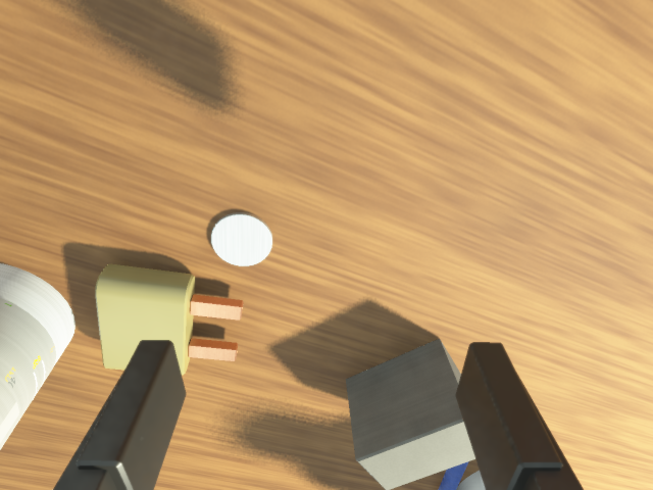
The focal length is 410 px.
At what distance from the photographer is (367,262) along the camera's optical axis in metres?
0.153

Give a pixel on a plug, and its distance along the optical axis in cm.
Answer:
(157, 314), 14.1 cm

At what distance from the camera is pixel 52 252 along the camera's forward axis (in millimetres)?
142

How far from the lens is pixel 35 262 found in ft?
0.473

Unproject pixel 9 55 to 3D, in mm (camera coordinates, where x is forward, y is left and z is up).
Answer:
(110, 85, 51)

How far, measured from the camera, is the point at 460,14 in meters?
0.111

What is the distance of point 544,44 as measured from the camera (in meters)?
0.116

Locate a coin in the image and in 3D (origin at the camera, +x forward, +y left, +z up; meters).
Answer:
(242, 239), at (0.142, 0.029, 0.002)

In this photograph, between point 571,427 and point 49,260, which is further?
point 571,427

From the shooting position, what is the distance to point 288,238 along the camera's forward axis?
145 mm

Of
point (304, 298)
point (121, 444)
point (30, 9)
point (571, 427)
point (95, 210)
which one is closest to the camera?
point (121, 444)

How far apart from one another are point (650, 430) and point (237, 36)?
0.912ft

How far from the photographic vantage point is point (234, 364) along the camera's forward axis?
0.581 ft

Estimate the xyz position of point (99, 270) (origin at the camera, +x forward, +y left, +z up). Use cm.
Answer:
(14.7, 8.2, -0.9)

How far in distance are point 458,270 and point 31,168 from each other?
0.488ft

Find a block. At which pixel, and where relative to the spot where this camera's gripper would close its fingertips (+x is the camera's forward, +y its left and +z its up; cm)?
(408, 417), offset (6.6, -3.2, -3.8)

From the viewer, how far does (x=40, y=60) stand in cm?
11.1

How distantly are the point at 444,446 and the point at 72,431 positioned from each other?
0.556 ft

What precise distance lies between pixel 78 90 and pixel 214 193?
4.7cm

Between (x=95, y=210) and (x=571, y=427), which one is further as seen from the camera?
(x=571, y=427)
